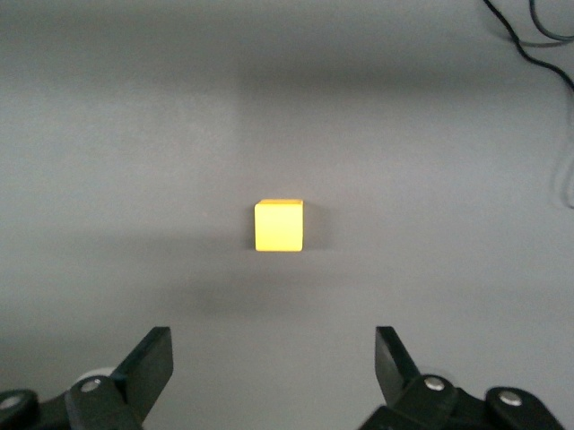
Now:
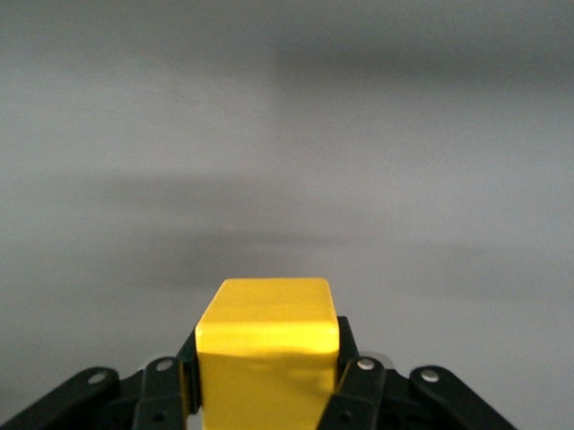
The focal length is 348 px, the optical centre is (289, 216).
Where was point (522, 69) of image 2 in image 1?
[424, 82]
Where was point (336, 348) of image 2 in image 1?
moved
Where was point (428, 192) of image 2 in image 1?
[361, 179]
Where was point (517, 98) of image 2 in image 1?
[423, 103]
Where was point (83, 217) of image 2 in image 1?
[86, 207]
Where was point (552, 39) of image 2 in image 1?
[442, 61]
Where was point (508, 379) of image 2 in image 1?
[446, 342]
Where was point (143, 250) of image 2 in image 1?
[134, 234]
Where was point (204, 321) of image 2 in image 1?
moved
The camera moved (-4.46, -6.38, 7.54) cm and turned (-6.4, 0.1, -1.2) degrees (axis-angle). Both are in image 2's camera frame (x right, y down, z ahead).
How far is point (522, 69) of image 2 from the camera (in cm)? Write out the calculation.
Match in image 1: (424, 82)
Lens distortion: small
With the camera's turn undone = (424, 82) rotated by (6.4, -0.1, 1.2) degrees = (434, 38)
Parallax in x = 434 - 522 = -88 px
Pixels from centre = 434 - 289 = 145 px
Depth = (focal length * move right - pixels from centre * move ahead) / parallax = (348 * (-4.46) - 145 * 7.54) / (-88) = (-1552.08 - 1093.3) / (-88) = -2645.38 / (-88) = 30.1 cm
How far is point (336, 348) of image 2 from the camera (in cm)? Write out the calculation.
Match in image 1: it moved, so can't triangulate
Estimated depth ≈ 12.8 cm
